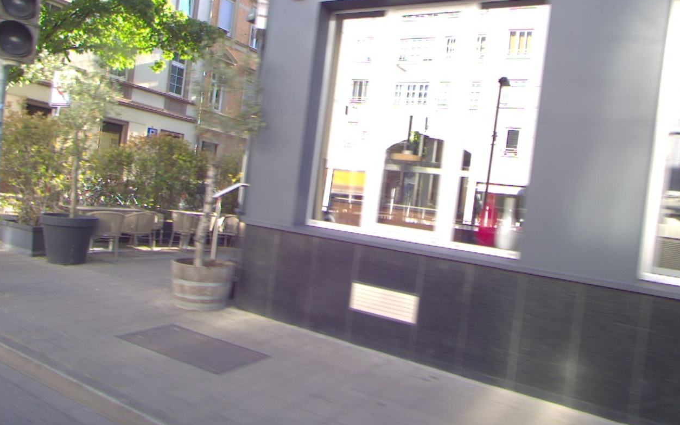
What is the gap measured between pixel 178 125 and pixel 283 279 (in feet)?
72.7

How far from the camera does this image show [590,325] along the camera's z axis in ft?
13.6

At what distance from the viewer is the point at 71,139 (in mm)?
8555

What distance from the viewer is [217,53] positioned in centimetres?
581

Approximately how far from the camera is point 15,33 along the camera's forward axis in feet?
18.0

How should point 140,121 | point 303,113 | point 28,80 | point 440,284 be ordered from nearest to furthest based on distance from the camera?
point 440,284 → point 303,113 → point 28,80 → point 140,121

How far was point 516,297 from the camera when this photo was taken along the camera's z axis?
14.4ft

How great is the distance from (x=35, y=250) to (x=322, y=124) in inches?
207

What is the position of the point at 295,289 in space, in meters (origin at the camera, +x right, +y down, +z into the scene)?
(-0.46, 0.77, 5.61)

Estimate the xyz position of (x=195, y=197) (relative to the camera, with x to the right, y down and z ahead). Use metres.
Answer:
(-3.43, -0.34, 12.84)

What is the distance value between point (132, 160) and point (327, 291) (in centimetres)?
731

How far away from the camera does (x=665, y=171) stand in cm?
428

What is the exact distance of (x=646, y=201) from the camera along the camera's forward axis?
399 cm

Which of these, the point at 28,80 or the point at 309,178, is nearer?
the point at 309,178

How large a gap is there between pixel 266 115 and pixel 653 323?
13.8 feet

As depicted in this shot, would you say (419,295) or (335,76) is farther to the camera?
(335,76)

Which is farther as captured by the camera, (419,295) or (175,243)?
(175,243)

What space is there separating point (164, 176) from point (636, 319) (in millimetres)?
9747

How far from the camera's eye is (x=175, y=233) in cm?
1066

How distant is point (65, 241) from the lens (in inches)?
307

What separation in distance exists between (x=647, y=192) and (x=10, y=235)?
8774mm

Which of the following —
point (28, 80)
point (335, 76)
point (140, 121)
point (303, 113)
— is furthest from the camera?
point (140, 121)

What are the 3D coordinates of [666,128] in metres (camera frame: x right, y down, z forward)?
(2.62, -0.65, 4.23)
